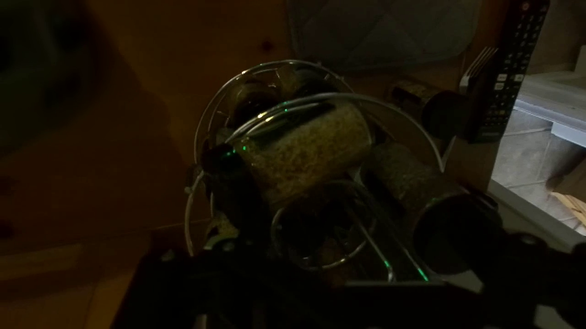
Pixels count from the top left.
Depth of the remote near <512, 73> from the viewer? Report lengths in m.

0.384m, roughly.

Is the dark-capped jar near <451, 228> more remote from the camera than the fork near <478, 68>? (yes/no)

No

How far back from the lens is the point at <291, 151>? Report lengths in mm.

185mm.

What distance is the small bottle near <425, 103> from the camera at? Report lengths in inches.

About 12.4in.

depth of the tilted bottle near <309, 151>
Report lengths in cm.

Somewhere near 18.7cm.

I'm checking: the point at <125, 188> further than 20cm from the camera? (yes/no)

Yes

